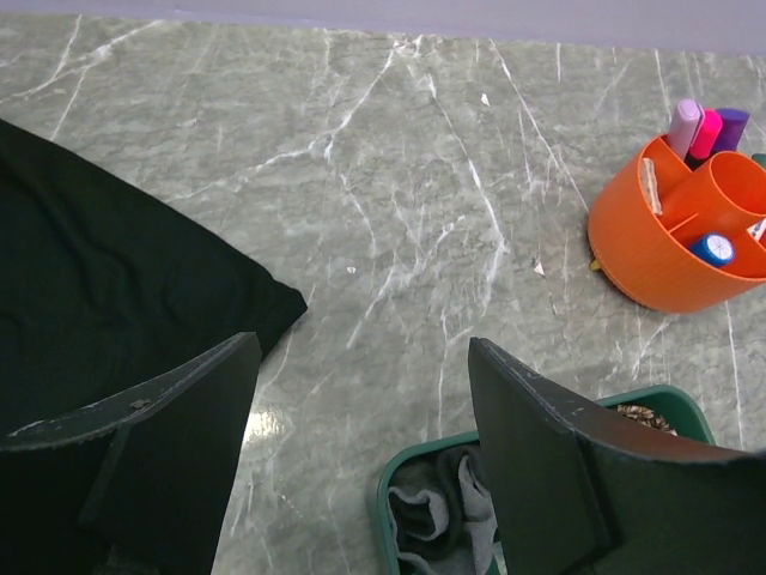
How far away along the pointing direction is the blue marker from the gripper fingertips? Round it.
=> Estimated 0.18 m.
Please say if the blue marker is on the left or right of the tool.
=> Right, as far as I can tell.
